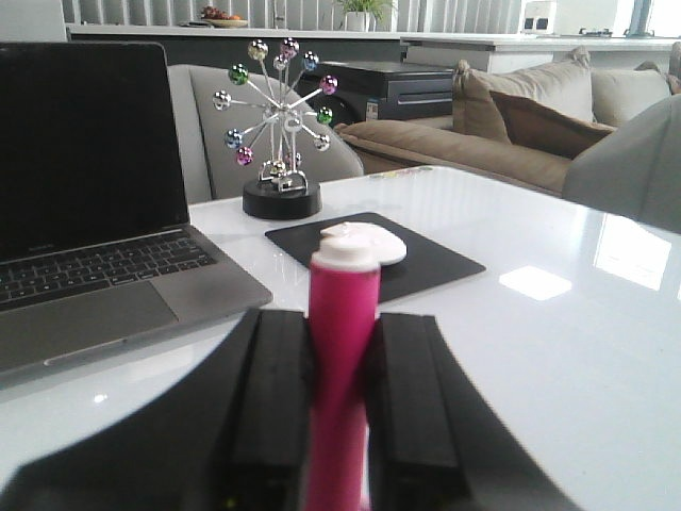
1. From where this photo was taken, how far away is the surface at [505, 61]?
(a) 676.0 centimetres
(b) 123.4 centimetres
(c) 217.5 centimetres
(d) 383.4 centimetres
c
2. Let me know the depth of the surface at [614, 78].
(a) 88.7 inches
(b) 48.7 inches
a
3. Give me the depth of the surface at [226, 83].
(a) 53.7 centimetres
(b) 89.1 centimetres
b
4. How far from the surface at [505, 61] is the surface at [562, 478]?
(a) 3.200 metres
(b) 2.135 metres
b
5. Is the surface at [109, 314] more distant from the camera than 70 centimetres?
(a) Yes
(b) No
b
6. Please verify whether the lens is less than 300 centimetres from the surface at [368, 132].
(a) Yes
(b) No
a
